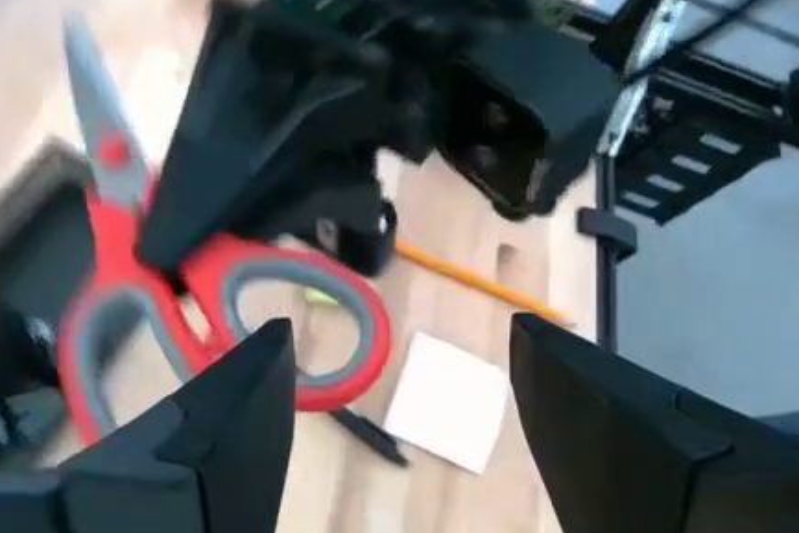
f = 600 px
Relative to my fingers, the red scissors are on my left.
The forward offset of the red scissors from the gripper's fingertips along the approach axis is 4.7 centimeters.
